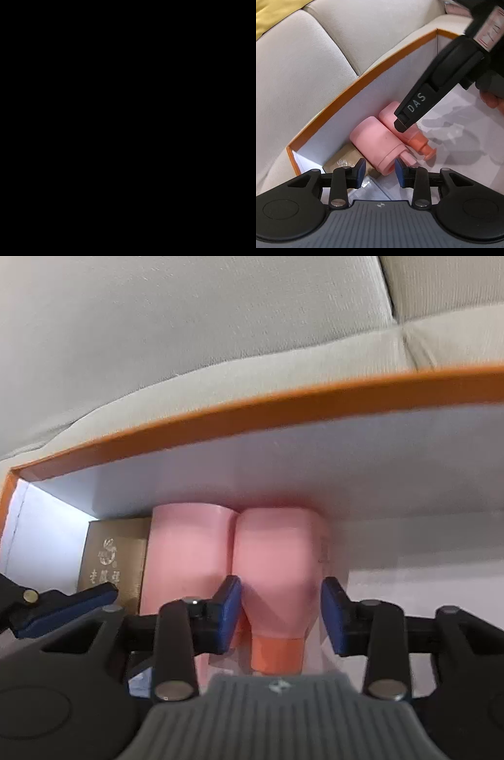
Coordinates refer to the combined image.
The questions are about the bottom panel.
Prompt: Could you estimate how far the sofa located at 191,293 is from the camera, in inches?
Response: Its depth is about 10.8 inches.

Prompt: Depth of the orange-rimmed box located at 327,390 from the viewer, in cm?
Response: Somewhere near 10.0 centimetres.

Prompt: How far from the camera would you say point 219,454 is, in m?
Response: I'd say 0.137 metres.

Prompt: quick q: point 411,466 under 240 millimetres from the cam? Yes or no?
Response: Yes

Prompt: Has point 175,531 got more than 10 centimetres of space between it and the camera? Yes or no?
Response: Yes

